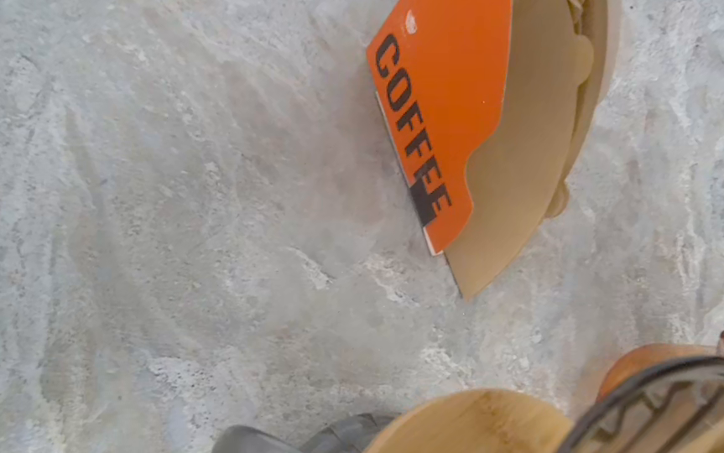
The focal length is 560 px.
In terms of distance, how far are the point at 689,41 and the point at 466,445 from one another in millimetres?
390

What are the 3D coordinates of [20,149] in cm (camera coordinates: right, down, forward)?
(-14.7, -2.9, 25.5)

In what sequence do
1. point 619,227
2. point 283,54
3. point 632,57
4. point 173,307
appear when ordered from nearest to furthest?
point 173,307 → point 283,54 → point 619,227 → point 632,57

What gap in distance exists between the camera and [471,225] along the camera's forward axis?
28.4 cm

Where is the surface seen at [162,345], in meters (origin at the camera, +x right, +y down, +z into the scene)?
(-0.086, 0.050, 0.244)

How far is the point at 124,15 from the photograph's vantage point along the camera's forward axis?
0.292 m

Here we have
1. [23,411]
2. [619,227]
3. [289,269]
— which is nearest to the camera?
[23,411]

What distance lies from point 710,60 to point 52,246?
0.448 metres

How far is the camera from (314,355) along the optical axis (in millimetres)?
262

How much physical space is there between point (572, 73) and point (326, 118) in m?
0.123

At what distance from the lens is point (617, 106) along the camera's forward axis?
0.381m

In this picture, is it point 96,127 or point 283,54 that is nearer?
point 96,127

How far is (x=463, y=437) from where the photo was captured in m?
0.156

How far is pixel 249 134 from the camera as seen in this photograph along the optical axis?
290mm

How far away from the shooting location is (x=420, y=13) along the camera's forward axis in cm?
27.4

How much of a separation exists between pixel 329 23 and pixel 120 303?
0.180m

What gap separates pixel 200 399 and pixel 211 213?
8.1 cm

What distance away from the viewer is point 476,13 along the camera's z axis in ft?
0.784

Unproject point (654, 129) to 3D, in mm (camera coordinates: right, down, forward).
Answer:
(199, -59, 385)

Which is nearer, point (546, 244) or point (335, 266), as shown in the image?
point (335, 266)

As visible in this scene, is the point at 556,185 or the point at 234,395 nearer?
the point at 234,395

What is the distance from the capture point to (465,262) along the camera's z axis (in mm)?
293

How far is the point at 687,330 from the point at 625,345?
0.051m
